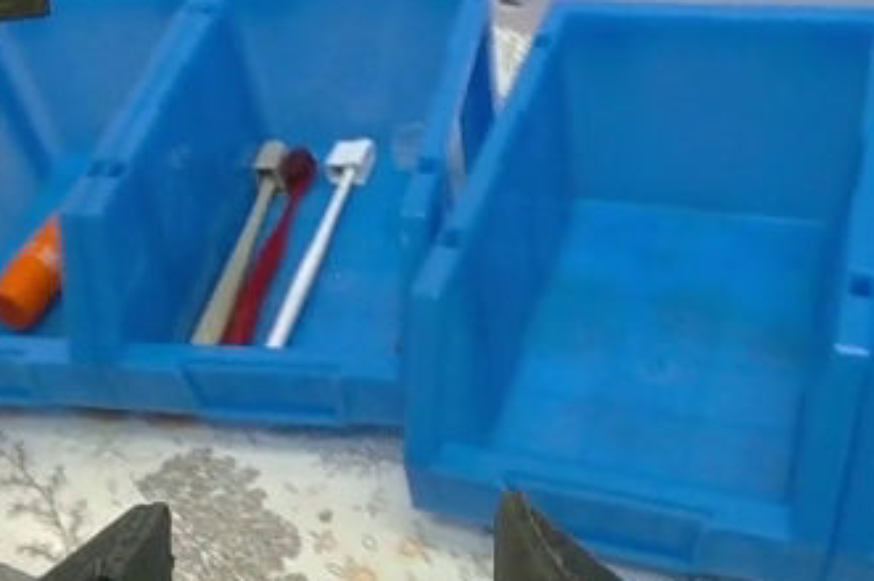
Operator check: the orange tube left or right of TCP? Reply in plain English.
To reach the orange tube, the hand has to go left.
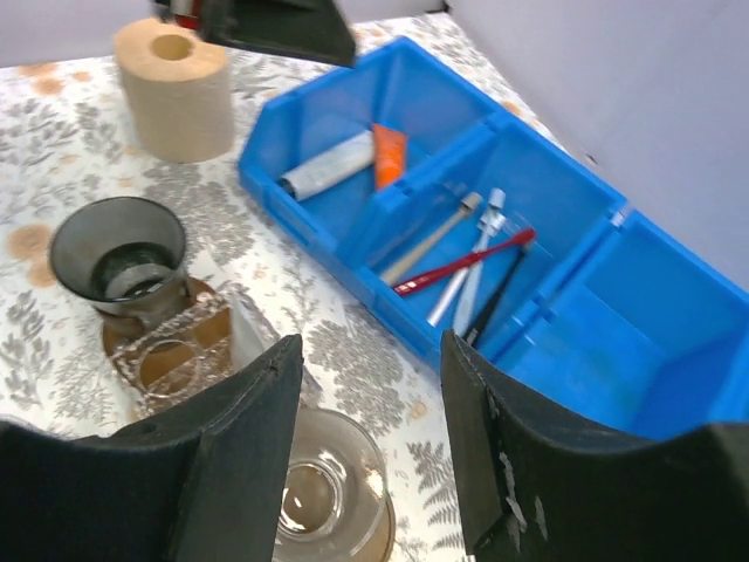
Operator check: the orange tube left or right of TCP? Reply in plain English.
To reach the orange tube, the hand has to go right.
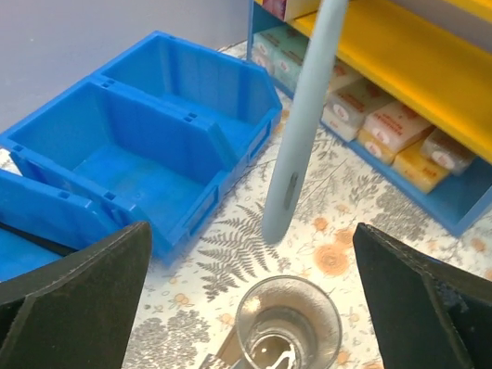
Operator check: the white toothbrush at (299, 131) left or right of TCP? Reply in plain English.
To reach the white toothbrush at (299, 131), the hand has to go right.
